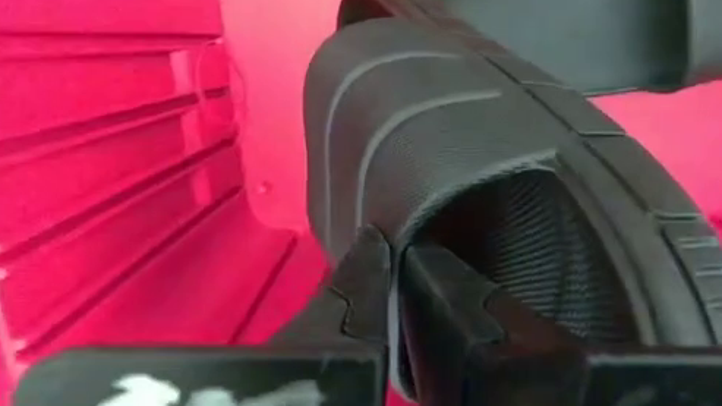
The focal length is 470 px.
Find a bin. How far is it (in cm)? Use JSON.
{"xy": [101, 28], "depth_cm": 19.0}
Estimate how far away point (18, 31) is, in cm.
15.2
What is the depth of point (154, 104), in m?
0.226
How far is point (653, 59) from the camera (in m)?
0.267
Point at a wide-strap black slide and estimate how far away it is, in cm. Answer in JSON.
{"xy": [469, 157], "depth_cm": 9.9}
